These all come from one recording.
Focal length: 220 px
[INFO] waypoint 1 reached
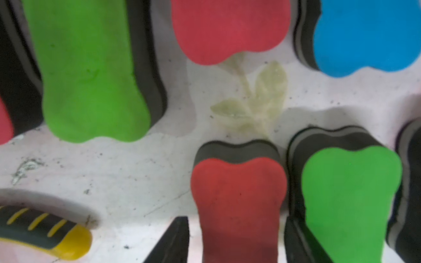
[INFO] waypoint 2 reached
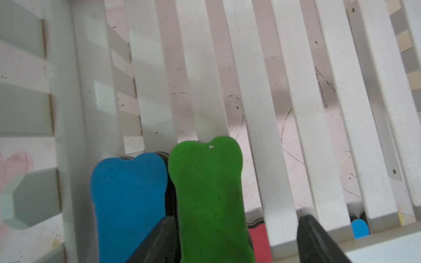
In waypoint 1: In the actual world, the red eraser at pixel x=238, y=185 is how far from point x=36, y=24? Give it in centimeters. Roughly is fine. 8 cm
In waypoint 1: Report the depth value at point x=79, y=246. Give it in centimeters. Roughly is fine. 12 cm
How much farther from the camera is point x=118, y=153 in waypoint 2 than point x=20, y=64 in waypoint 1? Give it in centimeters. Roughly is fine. 5 cm
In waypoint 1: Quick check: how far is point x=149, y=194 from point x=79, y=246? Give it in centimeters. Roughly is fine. 4 cm
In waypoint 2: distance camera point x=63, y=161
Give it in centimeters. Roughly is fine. 12 cm
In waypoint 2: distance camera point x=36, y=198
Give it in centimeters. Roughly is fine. 11 cm
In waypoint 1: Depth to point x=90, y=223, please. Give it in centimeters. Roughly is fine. 13 cm
